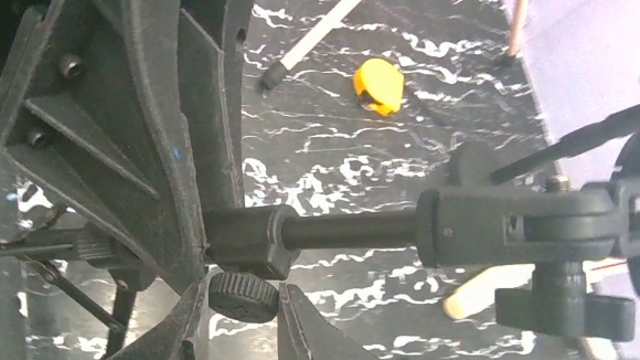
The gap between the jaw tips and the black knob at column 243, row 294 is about 1.2 centimeters.
